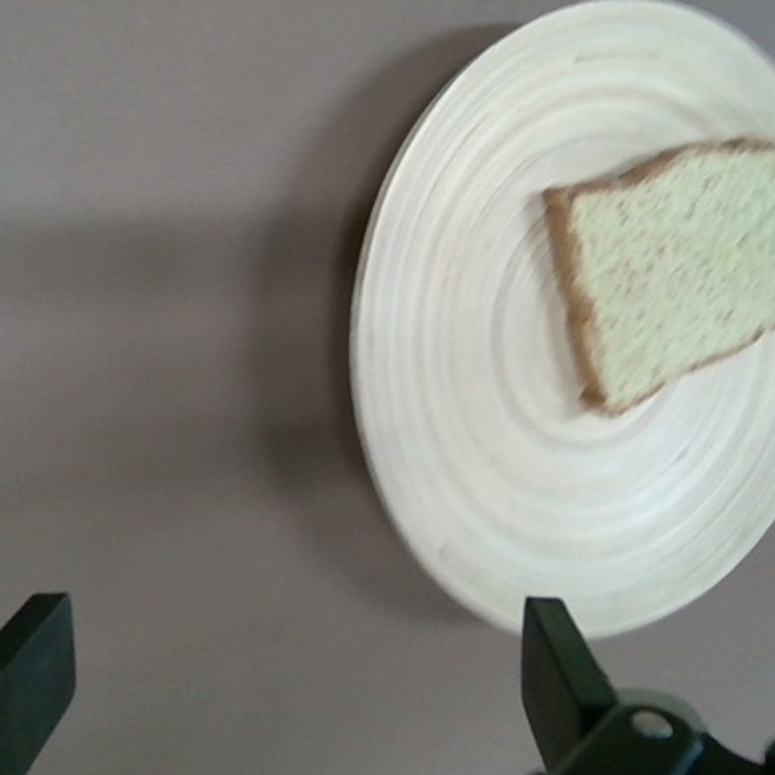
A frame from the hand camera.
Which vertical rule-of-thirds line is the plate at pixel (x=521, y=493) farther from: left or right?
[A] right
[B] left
[B]
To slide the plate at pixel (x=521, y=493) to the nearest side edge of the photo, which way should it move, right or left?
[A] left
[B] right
[B]
